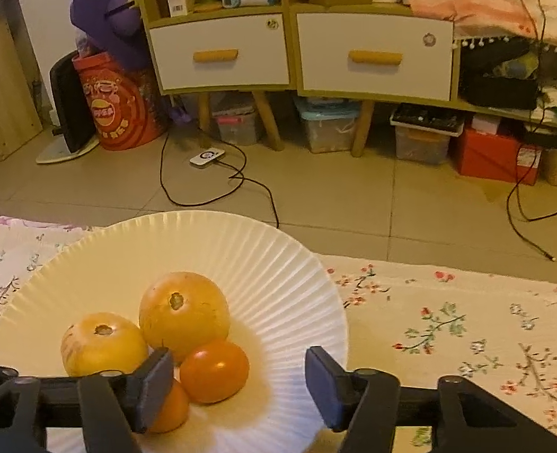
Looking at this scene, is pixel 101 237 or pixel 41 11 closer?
pixel 101 237

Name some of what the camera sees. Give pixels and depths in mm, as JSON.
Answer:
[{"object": "floral cloth", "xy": [506, 337], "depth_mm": 211}, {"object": "white paper plate", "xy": [295, 286], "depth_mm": 220}]

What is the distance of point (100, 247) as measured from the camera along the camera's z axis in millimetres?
255

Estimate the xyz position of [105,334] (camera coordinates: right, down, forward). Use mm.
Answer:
(-91, 56, 189)

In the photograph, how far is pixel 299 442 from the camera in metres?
0.142

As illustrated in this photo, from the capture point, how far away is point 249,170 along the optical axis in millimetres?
1026

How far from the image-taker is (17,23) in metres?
1.277

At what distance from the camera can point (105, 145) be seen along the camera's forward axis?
4.061ft

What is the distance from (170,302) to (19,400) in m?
0.135

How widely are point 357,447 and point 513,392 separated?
0.178m

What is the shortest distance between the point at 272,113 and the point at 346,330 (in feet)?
3.107

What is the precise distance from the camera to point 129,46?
1.024 meters

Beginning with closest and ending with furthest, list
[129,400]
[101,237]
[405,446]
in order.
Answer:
[129,400], [405,446], [101,237]

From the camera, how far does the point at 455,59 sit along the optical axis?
2.550 ft

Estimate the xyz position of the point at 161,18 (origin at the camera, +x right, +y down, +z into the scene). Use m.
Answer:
(-0.299, -0.572, 0.935)

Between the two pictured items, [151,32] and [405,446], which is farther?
[151,32]

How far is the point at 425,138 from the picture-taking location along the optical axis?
95.2 centimetres

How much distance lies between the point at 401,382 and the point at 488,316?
7.9cm
